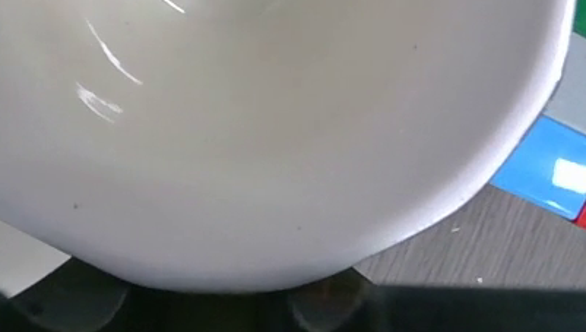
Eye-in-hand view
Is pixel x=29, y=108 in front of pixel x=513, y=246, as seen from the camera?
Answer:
yep
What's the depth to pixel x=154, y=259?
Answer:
8.1cm
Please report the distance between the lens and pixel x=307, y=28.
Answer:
9.0cm
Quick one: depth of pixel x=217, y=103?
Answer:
8.8cm
